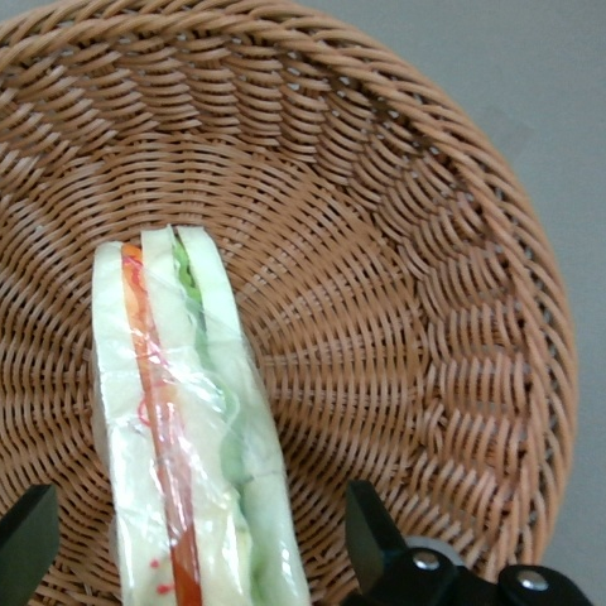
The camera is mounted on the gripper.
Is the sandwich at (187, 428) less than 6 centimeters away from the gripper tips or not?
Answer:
Yes.
